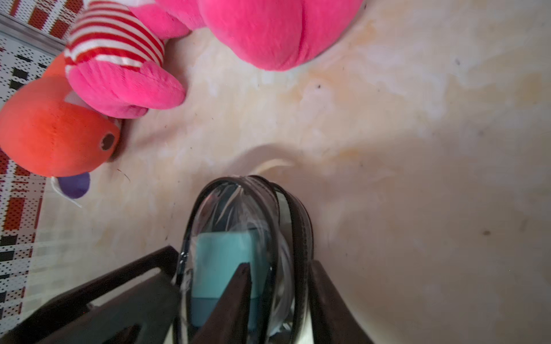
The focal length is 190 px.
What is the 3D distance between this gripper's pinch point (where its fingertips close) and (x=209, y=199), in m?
0.058

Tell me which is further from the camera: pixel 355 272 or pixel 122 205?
pixel 122 205

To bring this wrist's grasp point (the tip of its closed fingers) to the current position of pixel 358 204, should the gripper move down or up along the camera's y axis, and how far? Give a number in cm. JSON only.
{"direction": "up", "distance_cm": 3.1}

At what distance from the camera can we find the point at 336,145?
122 mm

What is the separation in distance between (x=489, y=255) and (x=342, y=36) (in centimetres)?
13.6

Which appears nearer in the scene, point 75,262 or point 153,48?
point 153,48

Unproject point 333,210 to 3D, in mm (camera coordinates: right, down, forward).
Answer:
(34, 23, 118)

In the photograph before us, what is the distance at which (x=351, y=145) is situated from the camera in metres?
0.118

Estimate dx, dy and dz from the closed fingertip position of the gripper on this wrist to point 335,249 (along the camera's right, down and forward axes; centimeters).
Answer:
(3.4, -0.6, 2.0)

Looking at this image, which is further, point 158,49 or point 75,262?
point 75,262

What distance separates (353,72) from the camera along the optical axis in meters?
0.123

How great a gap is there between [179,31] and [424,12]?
0.734 ft

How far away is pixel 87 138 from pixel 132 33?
0.120 meters

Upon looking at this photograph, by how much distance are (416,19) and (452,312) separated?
0.142 meters

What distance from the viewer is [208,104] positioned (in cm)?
19.2

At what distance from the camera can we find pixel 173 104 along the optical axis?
0.676 ft

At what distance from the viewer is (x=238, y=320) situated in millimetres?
65

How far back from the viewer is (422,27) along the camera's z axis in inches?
4.23

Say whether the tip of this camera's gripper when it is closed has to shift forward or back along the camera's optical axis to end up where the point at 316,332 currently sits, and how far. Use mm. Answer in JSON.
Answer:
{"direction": "back", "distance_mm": 25}

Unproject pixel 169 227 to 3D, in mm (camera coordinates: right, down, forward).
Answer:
(-110, 55, 196)

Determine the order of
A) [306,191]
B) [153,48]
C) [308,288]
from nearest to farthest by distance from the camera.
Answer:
[308,288] → [306,191] → [153,48]

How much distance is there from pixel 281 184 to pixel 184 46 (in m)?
0.206

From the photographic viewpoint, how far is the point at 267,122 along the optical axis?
152 millimetres

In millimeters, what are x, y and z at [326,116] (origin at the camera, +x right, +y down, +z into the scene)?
(33, -33, 128)

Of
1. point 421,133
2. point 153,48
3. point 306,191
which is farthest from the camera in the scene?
point 153,48

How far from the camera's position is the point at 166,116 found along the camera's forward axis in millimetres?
227
